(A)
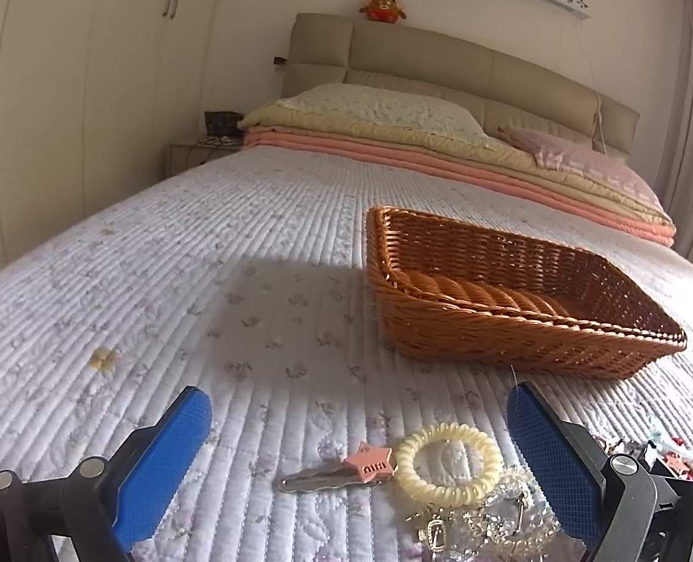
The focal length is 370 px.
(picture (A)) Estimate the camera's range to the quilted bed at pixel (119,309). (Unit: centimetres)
24.2 cm
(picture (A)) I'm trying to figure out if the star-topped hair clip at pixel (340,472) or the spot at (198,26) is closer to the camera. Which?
the star-topped hair clip at pixel (340,472)
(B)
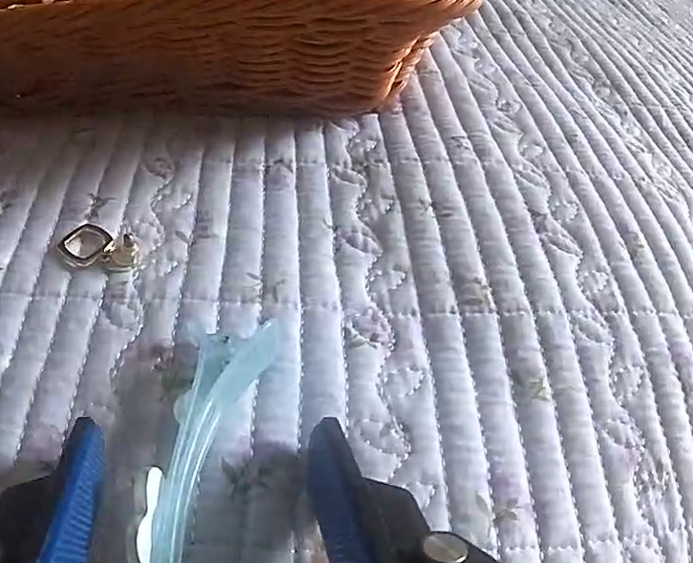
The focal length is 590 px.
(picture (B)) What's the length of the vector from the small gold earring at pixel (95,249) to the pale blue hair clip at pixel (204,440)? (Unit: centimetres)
7.4 cm
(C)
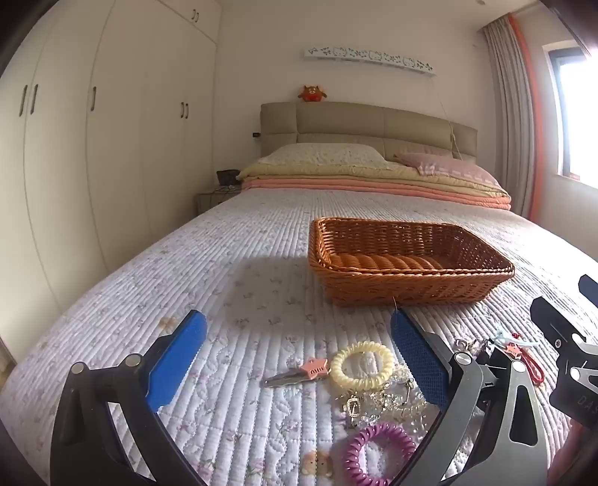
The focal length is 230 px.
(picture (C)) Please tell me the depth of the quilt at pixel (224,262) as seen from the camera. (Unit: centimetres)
36.7 cm
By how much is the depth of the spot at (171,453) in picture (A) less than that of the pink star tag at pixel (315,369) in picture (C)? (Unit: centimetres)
8.5 cm
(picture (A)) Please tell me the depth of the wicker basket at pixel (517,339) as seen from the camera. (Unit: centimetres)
22.1 cm
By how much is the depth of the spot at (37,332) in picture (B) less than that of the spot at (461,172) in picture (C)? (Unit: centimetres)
94.4 cm
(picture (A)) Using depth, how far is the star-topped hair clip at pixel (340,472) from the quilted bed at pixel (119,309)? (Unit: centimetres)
19.9 cm
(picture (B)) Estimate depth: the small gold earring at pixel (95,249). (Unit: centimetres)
16.3 cm
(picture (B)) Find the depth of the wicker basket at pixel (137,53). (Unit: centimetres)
17.8 cm
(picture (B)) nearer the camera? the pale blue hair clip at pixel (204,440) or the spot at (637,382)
the pale blue hair clip at pixel (204,440)
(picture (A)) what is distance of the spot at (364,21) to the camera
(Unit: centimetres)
145.7 cm
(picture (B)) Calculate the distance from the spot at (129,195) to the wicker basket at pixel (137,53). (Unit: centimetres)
4.9 cm
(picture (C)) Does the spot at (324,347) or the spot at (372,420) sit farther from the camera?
the spot at (324,347)
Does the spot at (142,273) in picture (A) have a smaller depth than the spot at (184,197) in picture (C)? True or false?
true
